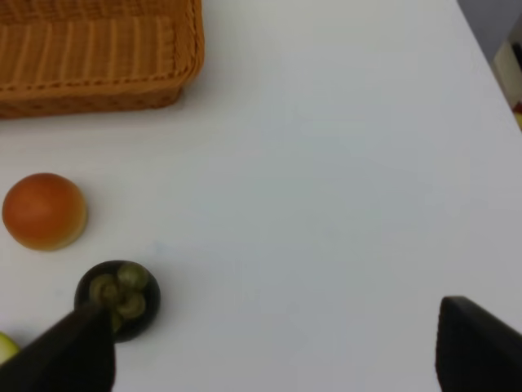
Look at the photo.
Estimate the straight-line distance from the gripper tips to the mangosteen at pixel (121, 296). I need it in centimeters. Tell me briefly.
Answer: roughly 26.4 cm
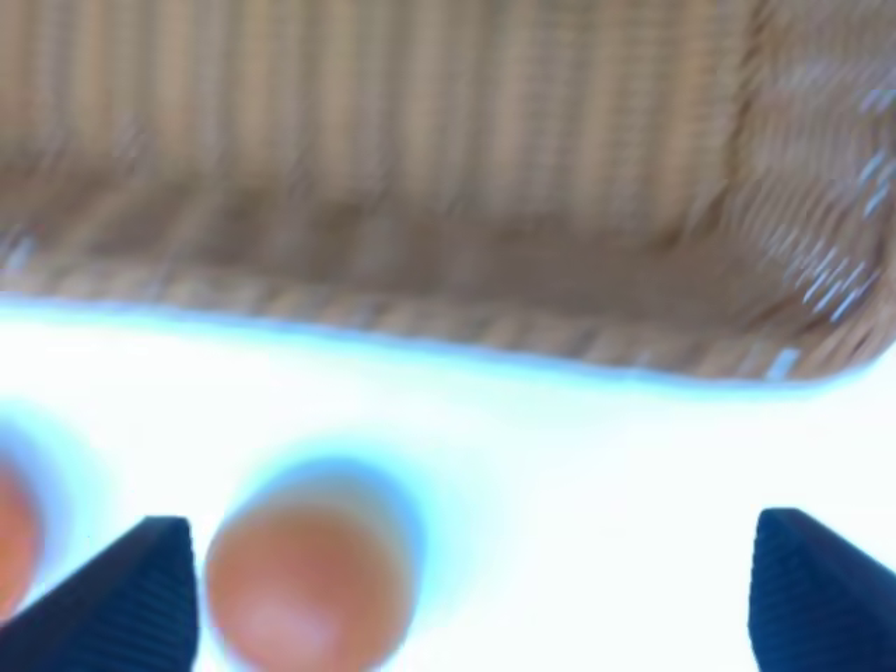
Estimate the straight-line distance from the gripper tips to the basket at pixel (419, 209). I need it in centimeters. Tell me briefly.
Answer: roughly 16.6 cm
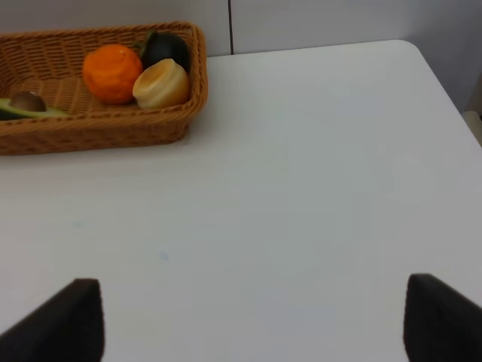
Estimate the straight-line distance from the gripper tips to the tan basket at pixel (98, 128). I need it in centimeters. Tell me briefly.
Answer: roughly 40.4 cm
